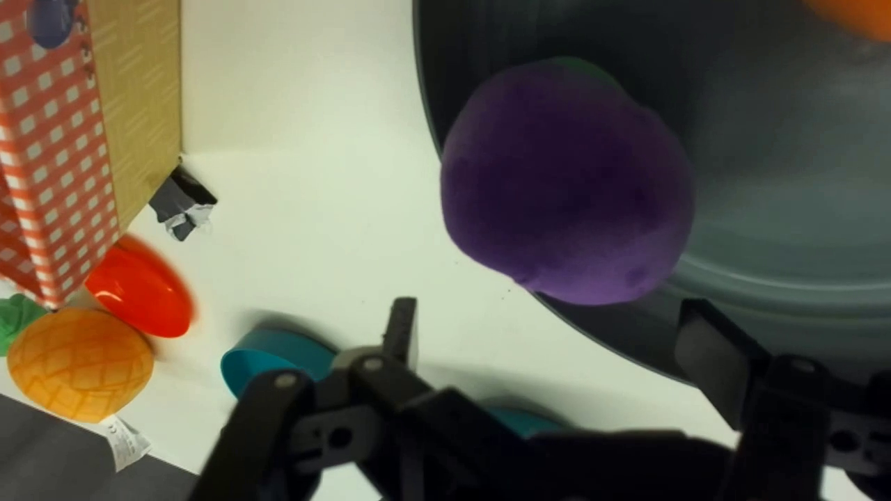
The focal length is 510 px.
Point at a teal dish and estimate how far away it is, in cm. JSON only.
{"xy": [278, 354], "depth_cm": 33.2}
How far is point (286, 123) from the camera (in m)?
0.244
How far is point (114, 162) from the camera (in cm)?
21.9
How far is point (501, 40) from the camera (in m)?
0.168
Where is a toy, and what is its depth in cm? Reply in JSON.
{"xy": [567, 180], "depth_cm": 13.5}
